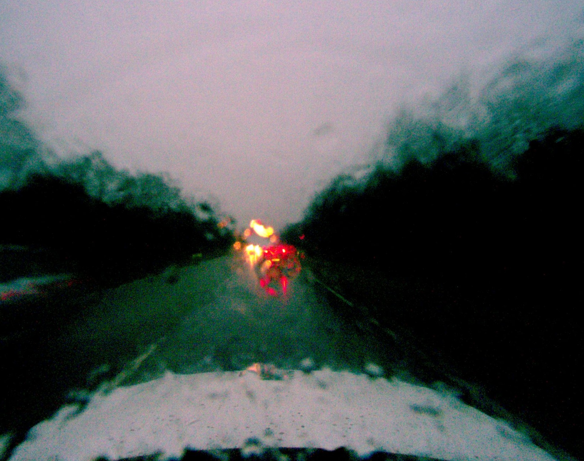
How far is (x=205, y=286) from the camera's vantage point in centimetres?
1228

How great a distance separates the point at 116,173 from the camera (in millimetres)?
24181

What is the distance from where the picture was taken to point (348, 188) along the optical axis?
3748cm

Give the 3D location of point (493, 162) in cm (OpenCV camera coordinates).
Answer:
(890, -298, 1618)

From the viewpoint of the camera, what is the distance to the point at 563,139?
45.5 feet

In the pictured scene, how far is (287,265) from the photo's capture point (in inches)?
859

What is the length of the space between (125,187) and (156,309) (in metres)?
20.8

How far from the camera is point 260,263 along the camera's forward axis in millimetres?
21866

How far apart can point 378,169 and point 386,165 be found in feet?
3.40

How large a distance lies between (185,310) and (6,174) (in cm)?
1195

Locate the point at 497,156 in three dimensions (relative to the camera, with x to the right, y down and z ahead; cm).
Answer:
(890, -318, 1591)

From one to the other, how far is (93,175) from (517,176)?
88.3 feet

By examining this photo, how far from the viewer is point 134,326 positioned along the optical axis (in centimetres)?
614

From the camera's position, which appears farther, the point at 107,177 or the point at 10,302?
the point at 107,177

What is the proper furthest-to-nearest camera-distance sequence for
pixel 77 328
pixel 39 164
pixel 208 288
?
pixel 39 164
pixel 208 288
pixel 77 328

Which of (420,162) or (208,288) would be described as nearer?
(208,288)

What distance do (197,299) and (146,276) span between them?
782 centimetres

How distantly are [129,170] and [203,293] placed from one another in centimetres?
1825

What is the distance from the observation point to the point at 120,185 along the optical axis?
985 inches

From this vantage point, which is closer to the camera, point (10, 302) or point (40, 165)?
point (10, 302)

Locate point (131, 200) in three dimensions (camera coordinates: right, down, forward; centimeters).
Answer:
(-1233, -222, 2505)

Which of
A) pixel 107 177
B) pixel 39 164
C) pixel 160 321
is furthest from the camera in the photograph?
pixel 107 177

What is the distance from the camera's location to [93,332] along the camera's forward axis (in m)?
5.16
